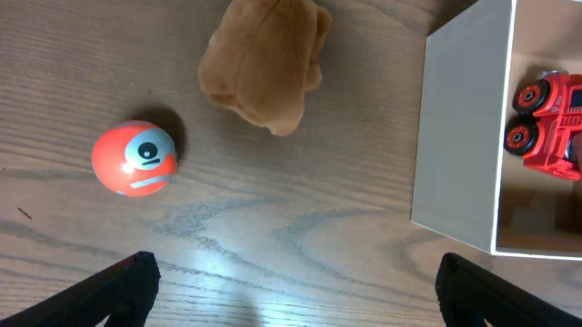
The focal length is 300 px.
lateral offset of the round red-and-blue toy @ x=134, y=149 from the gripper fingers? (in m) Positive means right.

-0.112

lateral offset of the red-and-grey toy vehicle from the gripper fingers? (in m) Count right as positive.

+0.229

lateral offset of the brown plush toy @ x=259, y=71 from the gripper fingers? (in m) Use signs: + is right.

-0.023

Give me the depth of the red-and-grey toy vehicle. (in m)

0.269

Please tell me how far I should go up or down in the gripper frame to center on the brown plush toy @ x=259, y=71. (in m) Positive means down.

-0.040

